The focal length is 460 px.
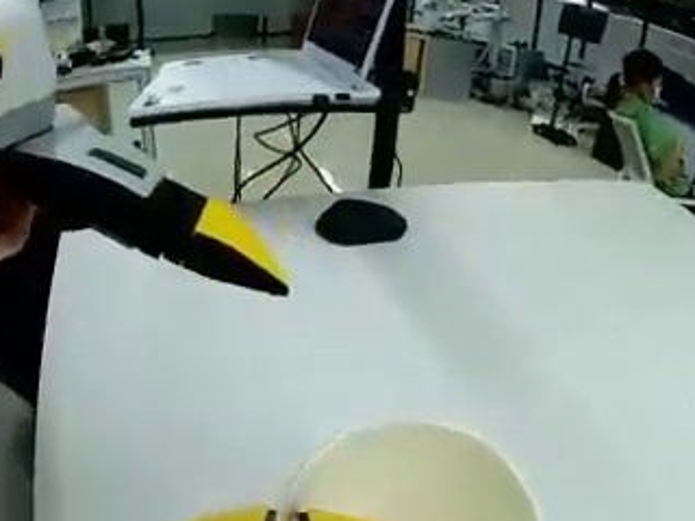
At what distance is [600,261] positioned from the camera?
1.863 ft

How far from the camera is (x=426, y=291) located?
1.479ft

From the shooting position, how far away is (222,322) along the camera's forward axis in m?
0.379

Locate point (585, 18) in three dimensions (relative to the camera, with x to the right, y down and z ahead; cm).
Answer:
(228.7, -225.0, 343.1)

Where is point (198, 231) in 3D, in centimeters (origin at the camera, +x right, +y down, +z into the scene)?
(-5.9, -1.2, 17.5)

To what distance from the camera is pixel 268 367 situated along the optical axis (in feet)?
1.119

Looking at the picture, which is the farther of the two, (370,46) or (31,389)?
(370,46)

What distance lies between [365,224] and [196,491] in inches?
13.80

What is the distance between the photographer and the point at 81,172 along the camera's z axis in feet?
0.522

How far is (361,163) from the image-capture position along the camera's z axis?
2.702m

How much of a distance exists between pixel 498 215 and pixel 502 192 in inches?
4.15

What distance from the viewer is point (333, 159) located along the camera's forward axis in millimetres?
2719

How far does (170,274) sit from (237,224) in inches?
10.73

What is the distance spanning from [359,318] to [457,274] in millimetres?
138

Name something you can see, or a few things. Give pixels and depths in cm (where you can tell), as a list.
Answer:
- black mouse (357, 222): 51.8 cm
- laptop (357, 1): 50.1 cm
- cup (422, 496)

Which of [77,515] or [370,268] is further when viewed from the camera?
[370,268]

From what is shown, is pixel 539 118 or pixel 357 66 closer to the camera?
pixel 357 66

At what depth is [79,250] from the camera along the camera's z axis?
445 mm
